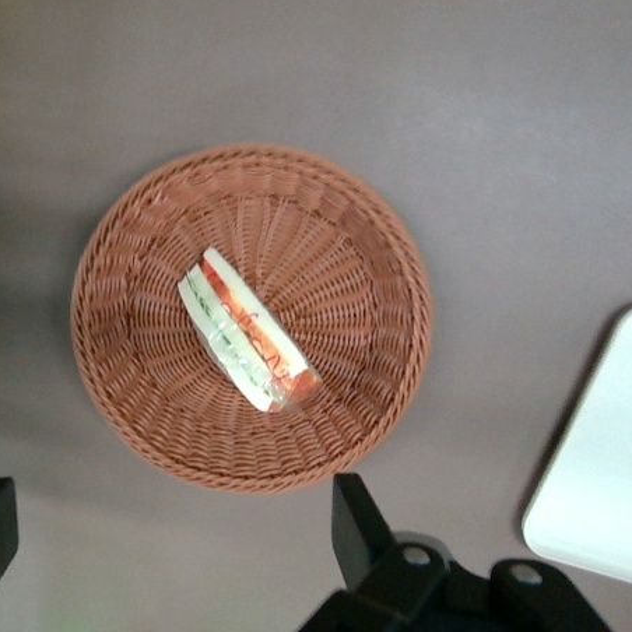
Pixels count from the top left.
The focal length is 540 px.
Q1. In this image, is the basket located at x=129, y=381 narrower than 6 inches? (Y/N)
A1. N

